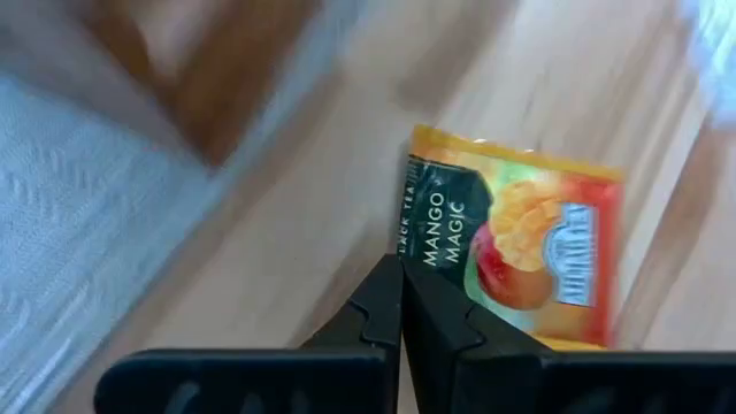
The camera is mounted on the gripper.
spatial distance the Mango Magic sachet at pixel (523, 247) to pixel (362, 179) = 6.0 cm.
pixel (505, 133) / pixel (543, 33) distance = 5.3 cm.
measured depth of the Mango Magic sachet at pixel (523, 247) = 12.7 cm.
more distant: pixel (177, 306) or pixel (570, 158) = Pixel (570, 158).
